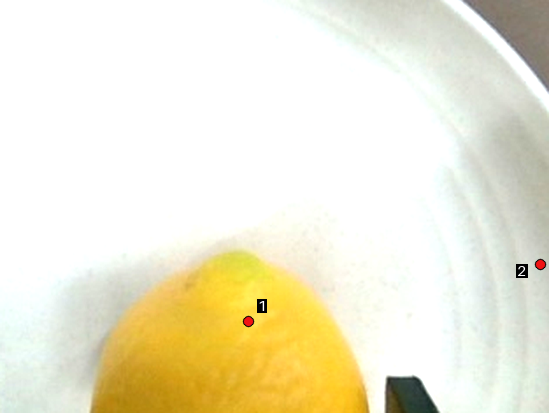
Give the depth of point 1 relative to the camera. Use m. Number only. 0.134
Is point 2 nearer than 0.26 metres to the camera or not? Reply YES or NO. YES
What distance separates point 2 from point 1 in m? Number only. 0.071
